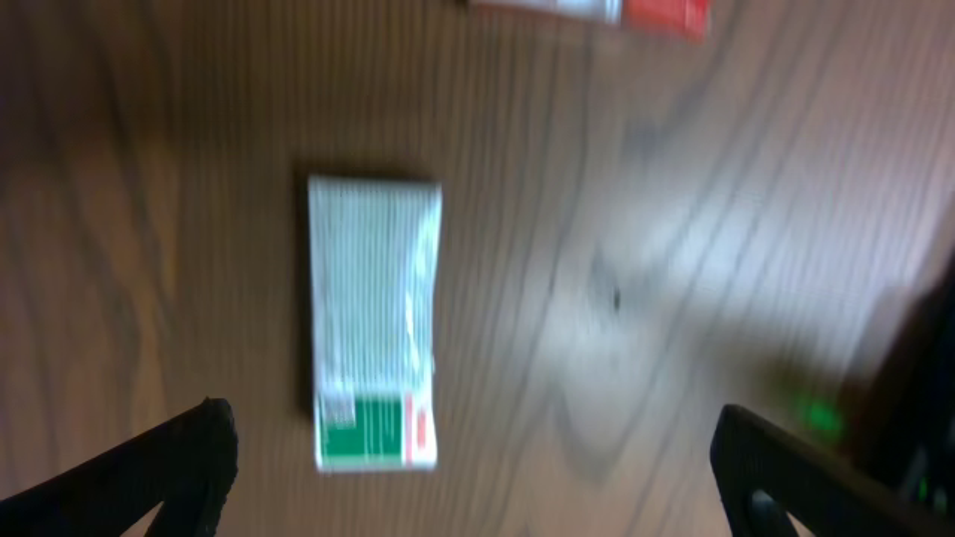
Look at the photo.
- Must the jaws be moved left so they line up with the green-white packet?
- Yes.
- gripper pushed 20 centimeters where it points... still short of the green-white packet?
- No.
